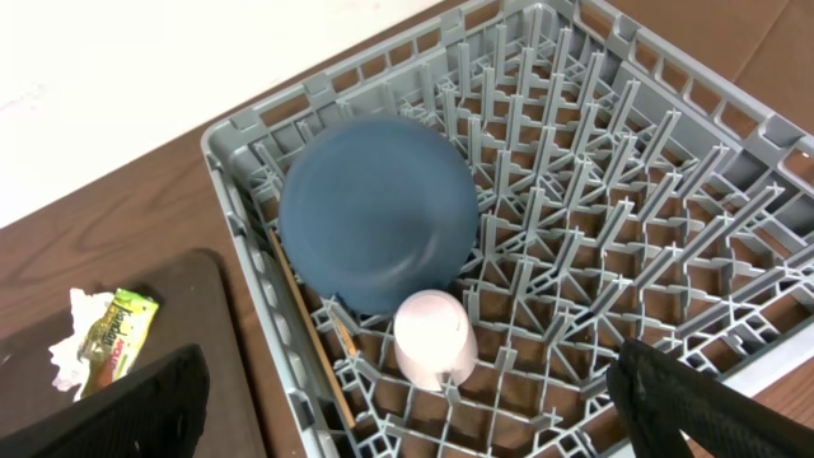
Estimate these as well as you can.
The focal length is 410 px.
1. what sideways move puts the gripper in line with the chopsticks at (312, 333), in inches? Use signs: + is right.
-3.7
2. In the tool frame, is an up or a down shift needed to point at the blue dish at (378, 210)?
down
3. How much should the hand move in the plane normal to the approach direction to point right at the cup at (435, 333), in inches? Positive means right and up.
(0.9, -5.1)
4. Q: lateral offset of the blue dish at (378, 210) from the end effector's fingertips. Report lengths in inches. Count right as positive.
-0.9
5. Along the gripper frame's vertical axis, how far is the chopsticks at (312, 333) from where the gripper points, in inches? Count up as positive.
-7.8
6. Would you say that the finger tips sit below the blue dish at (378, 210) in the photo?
yes
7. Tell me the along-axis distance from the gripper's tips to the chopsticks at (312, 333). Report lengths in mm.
261
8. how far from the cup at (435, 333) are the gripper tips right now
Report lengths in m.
0.219
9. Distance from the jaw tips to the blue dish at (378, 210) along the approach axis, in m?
0.262
